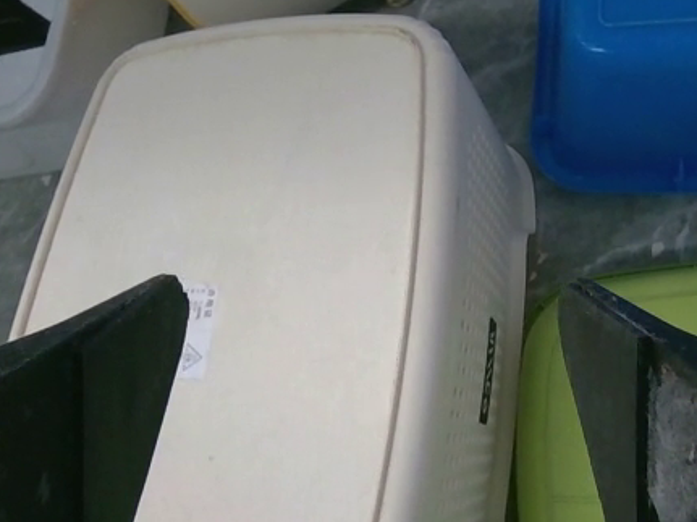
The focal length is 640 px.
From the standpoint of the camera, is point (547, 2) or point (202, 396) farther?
point (547, 2)

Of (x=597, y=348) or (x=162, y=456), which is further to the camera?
(x=162, y=456)

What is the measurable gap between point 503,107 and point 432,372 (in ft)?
0.962

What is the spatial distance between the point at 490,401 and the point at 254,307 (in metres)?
0.144

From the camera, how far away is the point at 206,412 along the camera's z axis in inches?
12.01

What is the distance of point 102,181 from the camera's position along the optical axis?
371mm

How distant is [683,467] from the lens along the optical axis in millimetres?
90

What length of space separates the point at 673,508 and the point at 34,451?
0.299 ft

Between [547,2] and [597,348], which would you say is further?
[547,2]

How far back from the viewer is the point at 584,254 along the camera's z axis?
43.9 cm

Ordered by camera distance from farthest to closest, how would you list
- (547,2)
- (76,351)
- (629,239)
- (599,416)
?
(547,2), (629,239), (599,416), (76,351)

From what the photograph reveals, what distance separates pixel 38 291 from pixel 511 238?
0.286 metres

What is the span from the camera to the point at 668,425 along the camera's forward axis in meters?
0.094

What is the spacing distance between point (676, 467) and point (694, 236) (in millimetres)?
374

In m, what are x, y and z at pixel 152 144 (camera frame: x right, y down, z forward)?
(-0.110, -0.066, 0.364)

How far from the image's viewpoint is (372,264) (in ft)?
0.946

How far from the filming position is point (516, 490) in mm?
363

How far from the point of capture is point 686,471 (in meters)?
0.088

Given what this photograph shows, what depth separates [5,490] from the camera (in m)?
0.084

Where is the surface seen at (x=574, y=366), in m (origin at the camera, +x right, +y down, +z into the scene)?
(0.050, 0.023, 0.138)

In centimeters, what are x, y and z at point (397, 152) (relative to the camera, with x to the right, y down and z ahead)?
(2.3, -5.1, 29.8)

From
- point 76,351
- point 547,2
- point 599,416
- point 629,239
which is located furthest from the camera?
point 547,2

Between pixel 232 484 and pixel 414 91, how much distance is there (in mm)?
198
